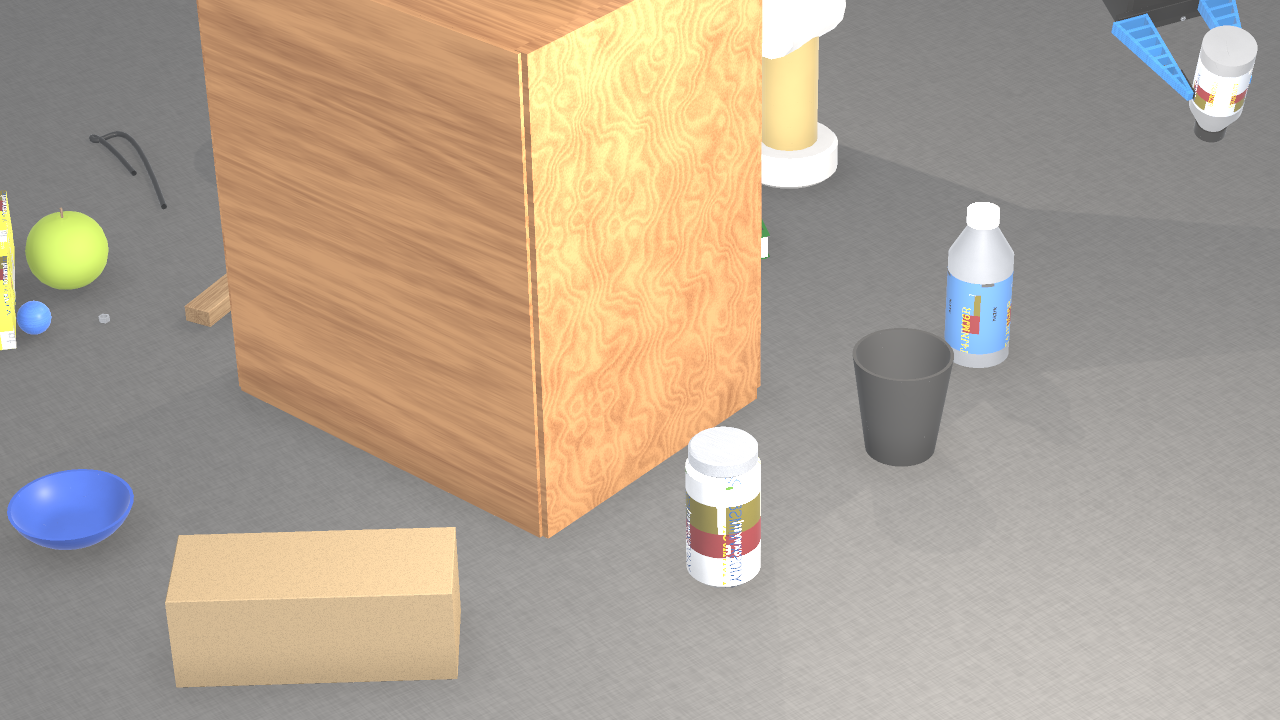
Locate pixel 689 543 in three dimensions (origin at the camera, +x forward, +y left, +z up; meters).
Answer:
(2.305, -0.041, -0.151)

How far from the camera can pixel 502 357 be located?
2.311m

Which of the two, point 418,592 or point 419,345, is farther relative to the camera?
point 419,345

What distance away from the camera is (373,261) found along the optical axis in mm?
2372

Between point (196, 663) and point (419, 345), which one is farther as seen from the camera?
point (419, 345)

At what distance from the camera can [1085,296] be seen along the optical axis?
8.877 ft

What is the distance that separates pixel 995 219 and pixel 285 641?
775 millimetres

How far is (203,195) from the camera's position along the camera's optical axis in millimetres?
2914

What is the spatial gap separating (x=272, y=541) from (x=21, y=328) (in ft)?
1.818

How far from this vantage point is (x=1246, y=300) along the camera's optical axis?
2694mm

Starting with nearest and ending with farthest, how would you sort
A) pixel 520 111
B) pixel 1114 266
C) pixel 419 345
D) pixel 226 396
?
pixel 520 111
pixel 419 345
pixel 226 396
pixel 1114 266

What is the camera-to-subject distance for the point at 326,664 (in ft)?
7.238

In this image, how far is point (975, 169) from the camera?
2932mm

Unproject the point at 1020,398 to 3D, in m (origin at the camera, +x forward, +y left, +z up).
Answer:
(2.553, -0.348, -0.035)

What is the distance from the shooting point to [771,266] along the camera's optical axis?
2.766 meters

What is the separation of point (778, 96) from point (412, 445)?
644mm

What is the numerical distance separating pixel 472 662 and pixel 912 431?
1.507 feet
